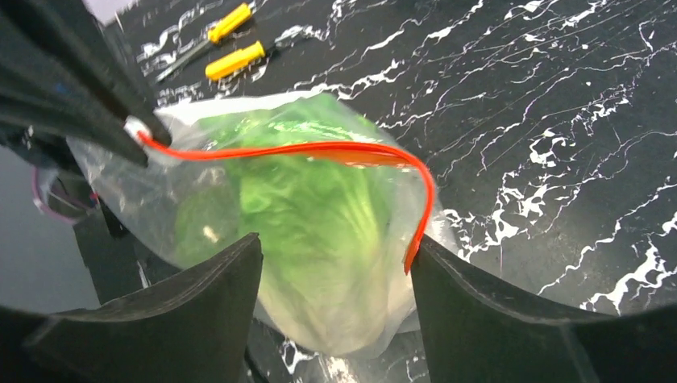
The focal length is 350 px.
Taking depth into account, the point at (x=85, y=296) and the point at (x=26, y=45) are 34.4 cm apart.
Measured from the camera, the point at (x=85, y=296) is 38.6 cm away.
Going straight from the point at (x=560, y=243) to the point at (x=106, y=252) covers 47.9 cm.
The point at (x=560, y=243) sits 31.3 cm from the camera.
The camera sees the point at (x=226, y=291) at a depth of 10.3 cm.
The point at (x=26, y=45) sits 13.7 cm from the camera.
